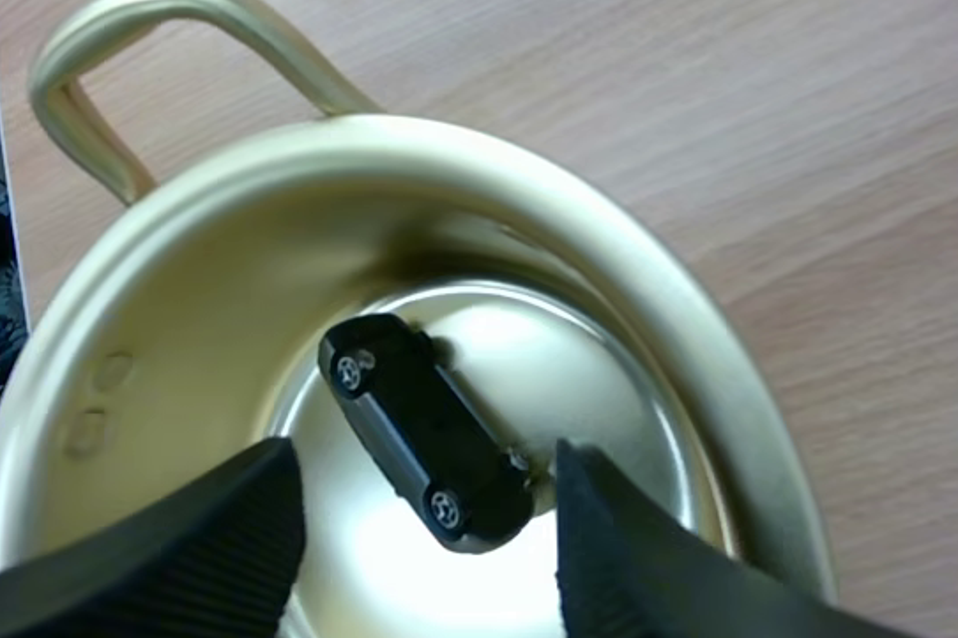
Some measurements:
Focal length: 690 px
Looking at this picture, how long is the small black car (centimetres)? Just the number.
6

Ignore everything else; how wide is the small black car (centimetres)? Just the number.
3

